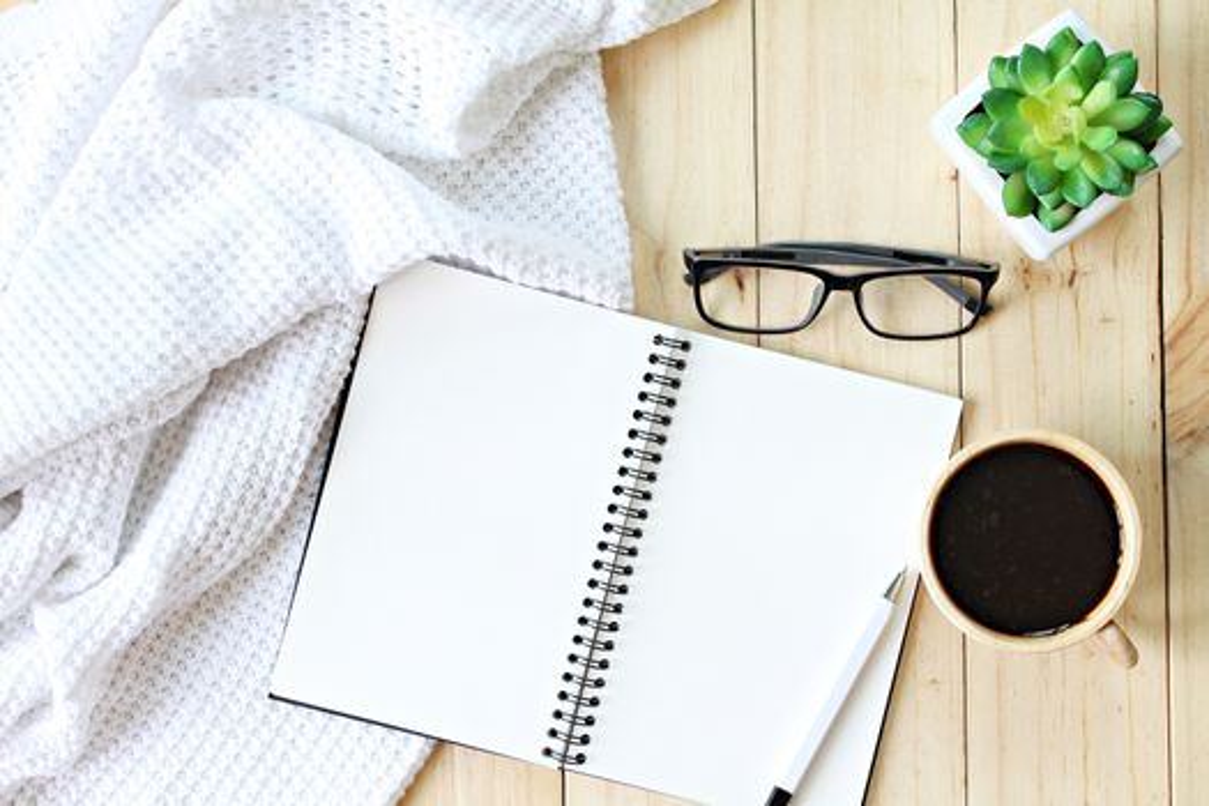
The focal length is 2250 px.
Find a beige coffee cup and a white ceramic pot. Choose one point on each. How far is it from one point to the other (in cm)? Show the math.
Beige coffee cup: pixel (1111, 597), depth ≈ 94.8 cm
White ceramic pot: pixel (995, 180), depth ≈ 97.3 cm
Offset across the image ≈ 18.3 cm
Depth offset = 97.3 - 94.8 = 2.5 cm
Straight-line distance = √(offset across the image² + depth offset²) = √(18.3² + 2.5²) = 18.5 cm
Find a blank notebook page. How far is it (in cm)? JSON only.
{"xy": [461, 507], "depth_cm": 100.1}
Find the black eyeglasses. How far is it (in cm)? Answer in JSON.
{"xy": [873, 293], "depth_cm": 101.4}
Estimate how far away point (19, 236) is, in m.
0.977
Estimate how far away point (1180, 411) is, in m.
1.013
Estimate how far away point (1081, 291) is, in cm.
101.3
